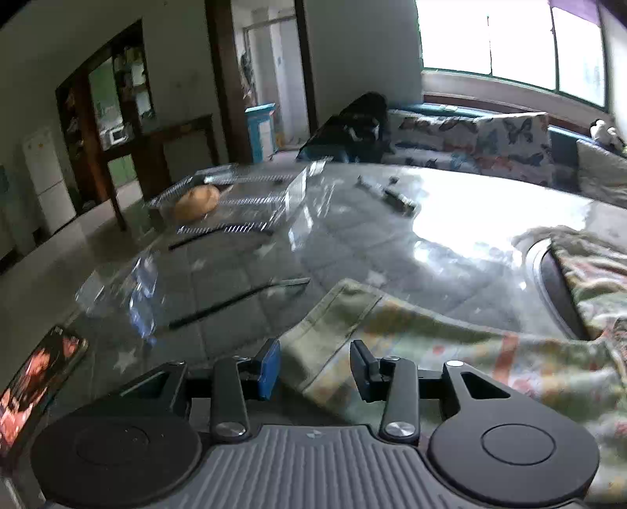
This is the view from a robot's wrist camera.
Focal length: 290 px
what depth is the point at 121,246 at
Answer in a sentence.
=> Its depth is about 2.09 m.
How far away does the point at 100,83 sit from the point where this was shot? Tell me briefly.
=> Roughly 2.46 m from the viewpoint.
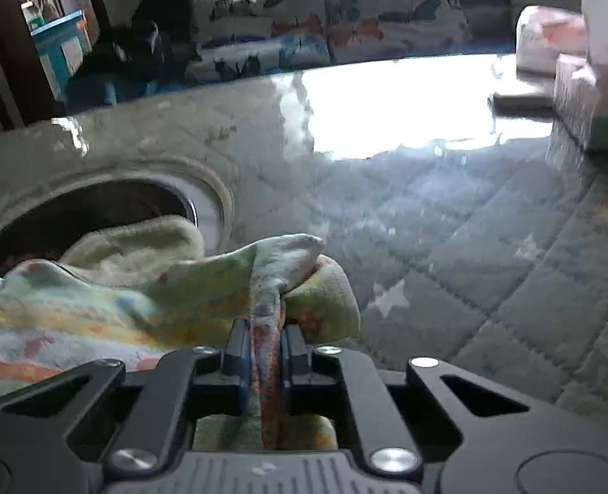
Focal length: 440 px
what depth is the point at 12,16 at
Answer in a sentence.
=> Its depth is about 2.03 m.
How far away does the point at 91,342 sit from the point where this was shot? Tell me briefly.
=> Roughly 0.19 m from the viewpoint.
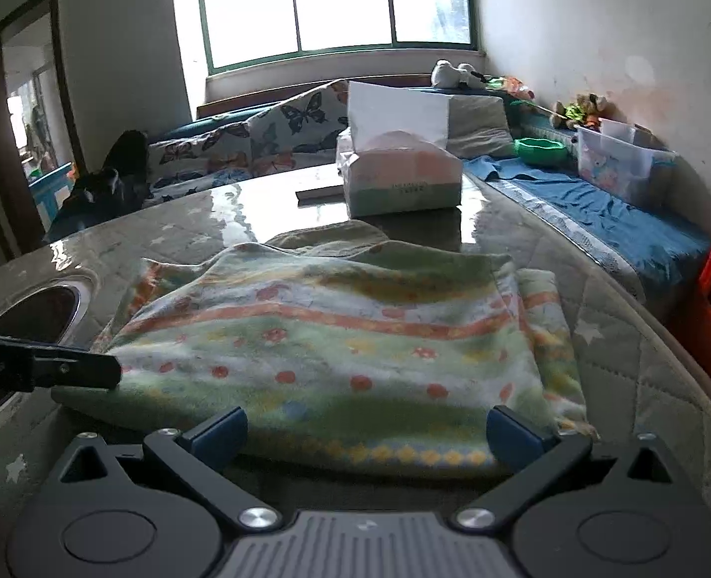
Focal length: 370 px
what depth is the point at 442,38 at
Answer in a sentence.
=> Its depth is about 2.41 m.
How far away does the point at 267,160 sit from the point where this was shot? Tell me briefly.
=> Roughly 1.78 m from the viewpoint.
